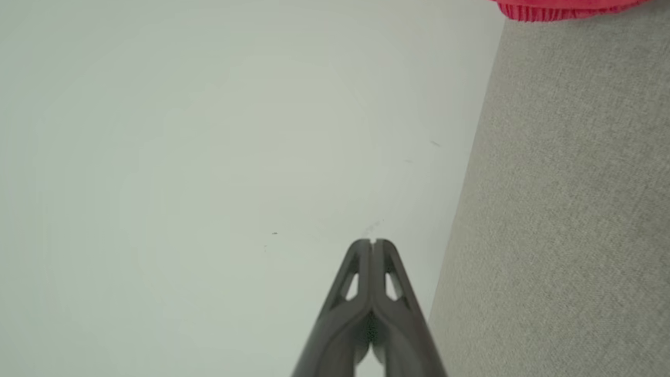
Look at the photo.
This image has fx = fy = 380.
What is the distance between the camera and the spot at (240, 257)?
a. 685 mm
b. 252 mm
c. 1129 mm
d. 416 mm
a
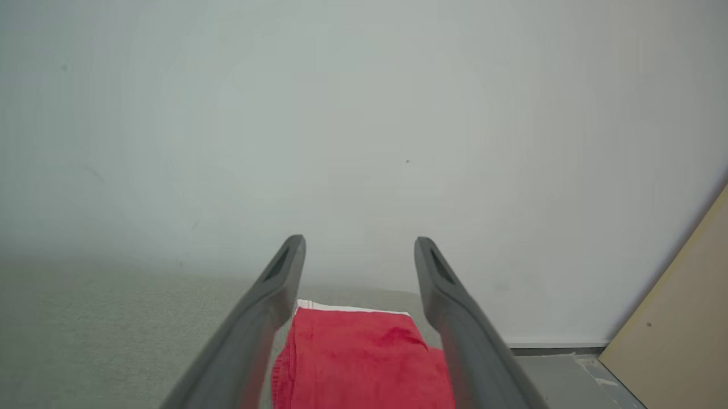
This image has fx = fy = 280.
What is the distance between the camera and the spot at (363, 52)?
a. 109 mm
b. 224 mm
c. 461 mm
c
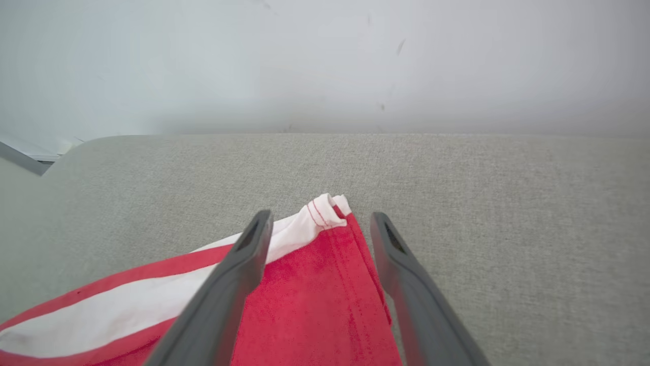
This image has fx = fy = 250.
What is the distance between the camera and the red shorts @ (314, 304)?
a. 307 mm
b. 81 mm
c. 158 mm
c
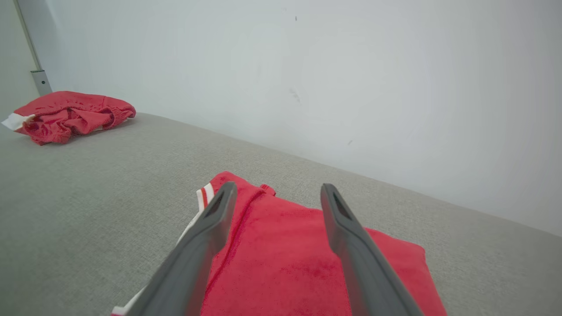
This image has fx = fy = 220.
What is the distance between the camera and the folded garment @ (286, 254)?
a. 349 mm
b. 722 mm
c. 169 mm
c
